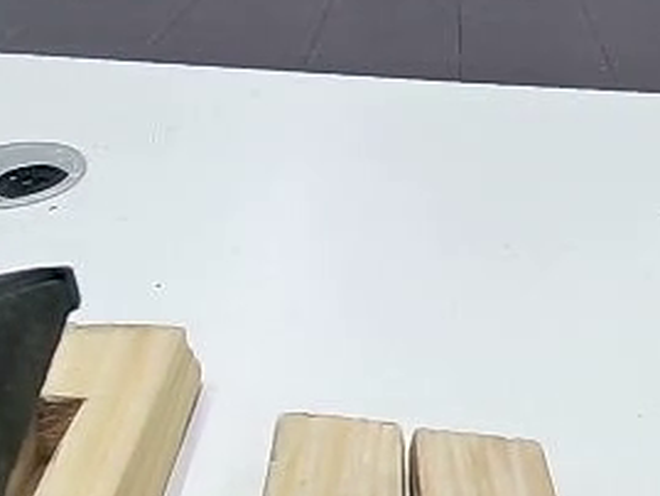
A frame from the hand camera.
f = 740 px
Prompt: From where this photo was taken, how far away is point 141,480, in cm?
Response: roughly 21.3 centimeters

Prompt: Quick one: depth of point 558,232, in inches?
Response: roughly 13.1 inches

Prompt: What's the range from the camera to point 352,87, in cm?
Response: roughly 45.8 centimeters

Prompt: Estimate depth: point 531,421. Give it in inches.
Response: roughly 9.6 inches

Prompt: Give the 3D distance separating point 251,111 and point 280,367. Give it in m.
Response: roughly 0.203 meters

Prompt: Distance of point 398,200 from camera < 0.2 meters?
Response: nope

